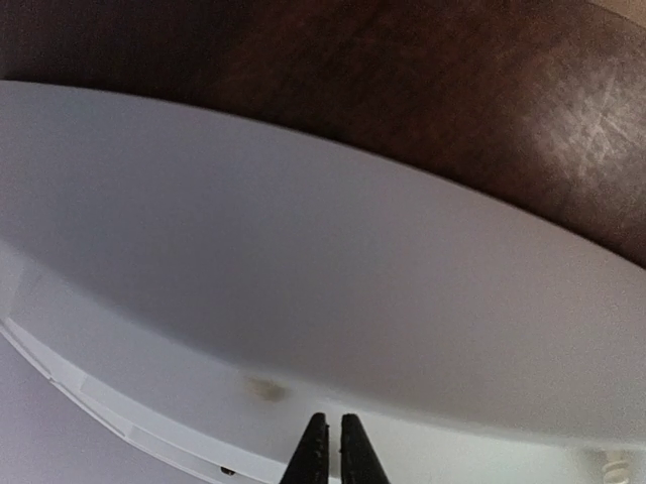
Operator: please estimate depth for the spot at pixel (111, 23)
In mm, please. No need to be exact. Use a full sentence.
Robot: The spot at pixel (111, 23) appears at a camera distance of 46 mm.
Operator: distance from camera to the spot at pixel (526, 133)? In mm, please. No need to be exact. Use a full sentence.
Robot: In camera coordinates, the spot at pixel (526, 133) has a depth of 46 mm.
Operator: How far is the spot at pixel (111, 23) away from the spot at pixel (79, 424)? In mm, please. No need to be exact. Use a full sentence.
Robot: The distance of the spot at pixel (111, 23) from the spot at pixel (79, 424) is about 483 mm.
